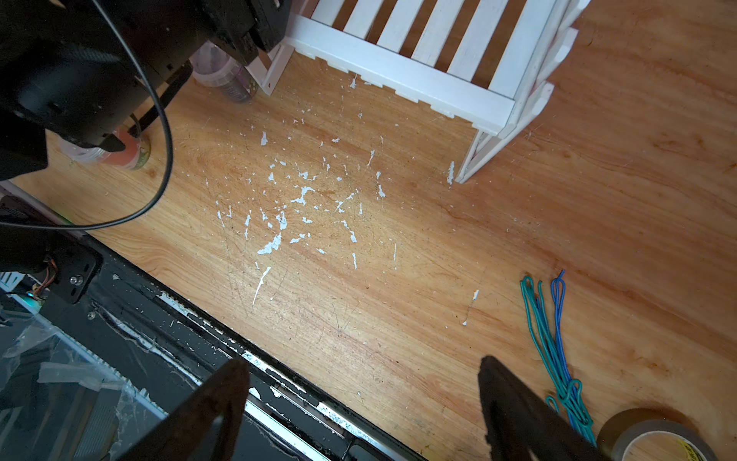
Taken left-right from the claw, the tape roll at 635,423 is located 27.6 centimeters to the right.
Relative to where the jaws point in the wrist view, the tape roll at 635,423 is 19.5 centimeters down.
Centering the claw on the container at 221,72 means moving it 17.1 centimeters to the left and 10.2 centimeters up.
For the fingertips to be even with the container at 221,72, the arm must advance 29.0 centimeters.
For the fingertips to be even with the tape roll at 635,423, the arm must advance 8.9 centimeters.
